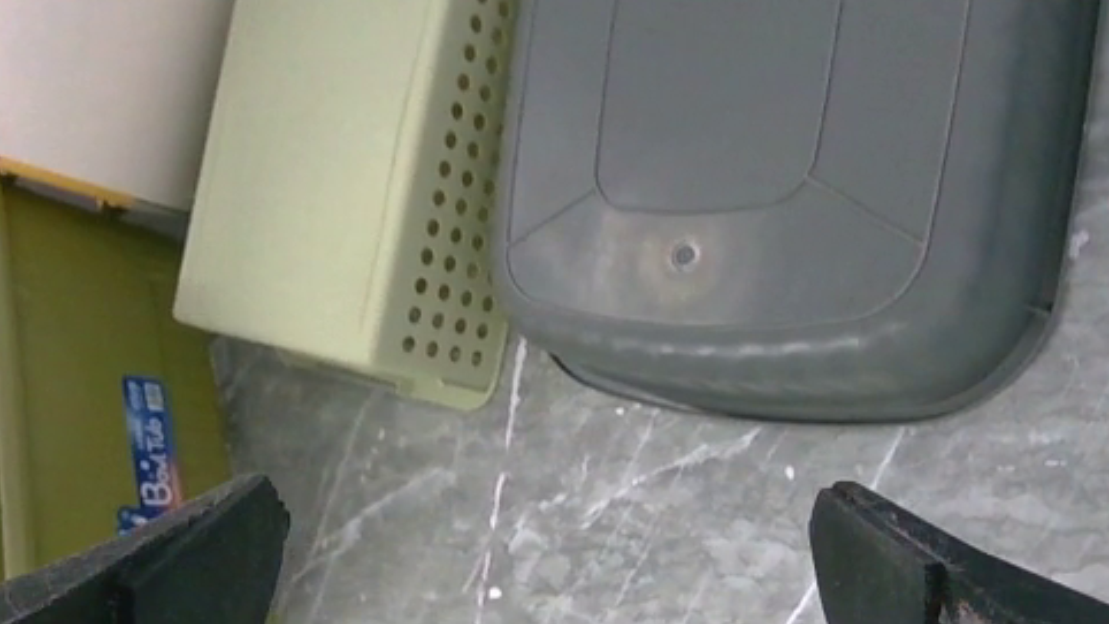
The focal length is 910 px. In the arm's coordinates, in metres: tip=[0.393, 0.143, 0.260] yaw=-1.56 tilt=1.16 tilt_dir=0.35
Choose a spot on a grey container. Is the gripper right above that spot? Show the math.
Grey container: pixel (797, 102)
Where the gripper would land: (968, 514)
Gap right in the image: about -0.034 m
Gap up in the image: about 0.151 m
Image right, in the arm's axes = (cos(yaw), sin(yaw)) = (cos(-1.56), sin(-1.56)) = (0.011, -1.000)
Image up, in the arm's axes = (-sin(yaw), cos(yaw)) = (1.000, 0.011)
Move = gap right * image right + gap up * image up = -0.034 * (0.011, -1.000) + 0.151 * (1.000, 0.011) = (0.151, 0.036) m
Target = tip + move = (0.393, 0.143) + (0.151, 0.036) = (0.544, 0.179) m
Distance to move = sqrt(0.151^2 + 0.036^2) = 0.155 m
Lined up (within 0.02 m)? 0.155 >= 0.02, so no
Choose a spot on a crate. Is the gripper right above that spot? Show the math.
Crate: pixel (341, 222)
Where the gripper would land: (968, 514)
Gap right in the image: about -0.270 m
Gap up in the image: about 0.148 m
Image right, in the arm's axes = (cos(yaw), sin(yaw)) = (cos(-1.56), sin(-1.56)) = (0.011, -1.000)
Image up, in the arm's axes = (-sin(yaw), cos(yaw)) = (1.000, 0.011)
Move = gap right * image right + gap up * image up = -0.270 * (0.011, -1.000) + 0.148 * (1.000, 0.011) = (0.145, 0.272) m
Target = tip + move = (0.393, 0.143) + (0.145, 0.272) = (0.538, 0.415) m
Distance to move = sqrt(0.145^2 + 0.272^2) = 0.308 m
Lined up (within 0.02 m)? 0.308 >= 0.02, so no
